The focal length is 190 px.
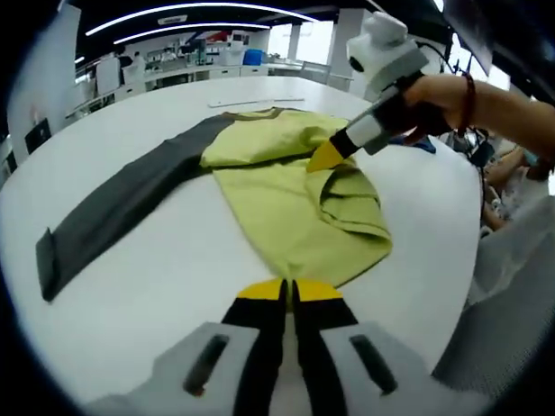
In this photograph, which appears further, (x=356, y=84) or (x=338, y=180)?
(x=356, y=84)

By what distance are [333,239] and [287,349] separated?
9.3cm

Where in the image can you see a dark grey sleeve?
[116,209]

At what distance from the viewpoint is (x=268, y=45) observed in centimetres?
456.2

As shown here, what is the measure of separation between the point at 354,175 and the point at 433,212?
13.8cm

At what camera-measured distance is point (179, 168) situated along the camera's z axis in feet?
0.629

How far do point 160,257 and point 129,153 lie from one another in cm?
23.4

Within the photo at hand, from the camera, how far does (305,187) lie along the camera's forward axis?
0.193 metres

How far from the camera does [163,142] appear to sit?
25.5 centimetres

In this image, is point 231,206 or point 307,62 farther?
point 307,62

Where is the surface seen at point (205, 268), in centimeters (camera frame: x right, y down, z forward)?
(-5.3, 4.5, 12.9)

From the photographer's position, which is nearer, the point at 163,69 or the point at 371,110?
the point at 371,110

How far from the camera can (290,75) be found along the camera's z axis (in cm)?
247.8

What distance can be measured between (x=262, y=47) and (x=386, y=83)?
22.203 ft

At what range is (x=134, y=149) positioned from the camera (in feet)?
0.819

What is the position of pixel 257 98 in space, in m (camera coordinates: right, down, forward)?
(-0.062, -0.316, 0.484)

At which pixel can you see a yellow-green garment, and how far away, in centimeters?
[287,204], 17.7 centimeters

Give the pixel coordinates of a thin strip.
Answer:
[251,102]

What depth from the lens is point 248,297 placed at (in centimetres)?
8.7

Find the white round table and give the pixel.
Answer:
(125,294)

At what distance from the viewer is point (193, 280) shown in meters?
0.121
